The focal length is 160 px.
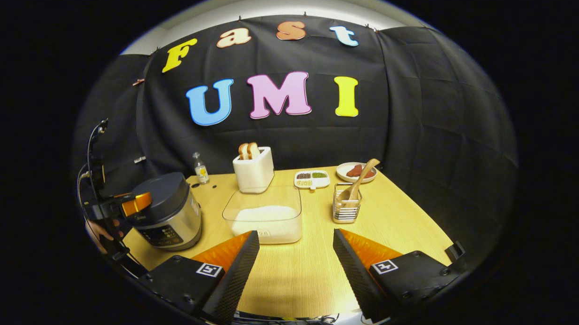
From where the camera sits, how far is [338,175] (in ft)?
2.386

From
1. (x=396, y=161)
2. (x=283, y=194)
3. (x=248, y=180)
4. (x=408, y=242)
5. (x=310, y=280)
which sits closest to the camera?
(x=310, y=280)

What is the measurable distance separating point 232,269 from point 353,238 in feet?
0.332

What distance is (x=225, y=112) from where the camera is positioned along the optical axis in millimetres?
790

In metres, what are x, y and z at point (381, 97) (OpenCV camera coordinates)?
(0.654, -0.539, 0.846)

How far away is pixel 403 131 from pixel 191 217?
1.269 meters

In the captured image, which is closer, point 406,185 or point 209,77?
point 209,77

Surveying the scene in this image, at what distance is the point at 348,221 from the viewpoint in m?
0.396

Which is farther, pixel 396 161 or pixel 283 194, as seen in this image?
pixel 396 161

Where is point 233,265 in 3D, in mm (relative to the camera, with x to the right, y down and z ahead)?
(-38, 77, 73)

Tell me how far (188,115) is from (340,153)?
1.016 meters

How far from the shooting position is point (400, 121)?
2.726 feet

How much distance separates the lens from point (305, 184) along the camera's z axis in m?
0.650

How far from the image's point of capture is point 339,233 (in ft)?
0.393

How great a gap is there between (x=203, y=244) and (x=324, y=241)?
0.361 metres

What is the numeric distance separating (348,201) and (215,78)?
3.207 ft

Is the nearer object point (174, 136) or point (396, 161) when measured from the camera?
point (174, 136)

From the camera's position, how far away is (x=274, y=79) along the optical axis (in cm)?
75.6

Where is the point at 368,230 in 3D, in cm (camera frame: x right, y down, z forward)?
(22.8, 22.4, 35.3)

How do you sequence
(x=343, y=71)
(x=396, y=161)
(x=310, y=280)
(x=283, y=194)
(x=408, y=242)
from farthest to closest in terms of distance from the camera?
(x=396, y=161) > (x=343, y=71) > (x=283, y=194) > (x=408, y=242) > (x=310, y=280)

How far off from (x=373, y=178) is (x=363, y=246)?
624mm

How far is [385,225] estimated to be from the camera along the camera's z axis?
35.1 centimetres

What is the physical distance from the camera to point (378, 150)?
0.976 meters
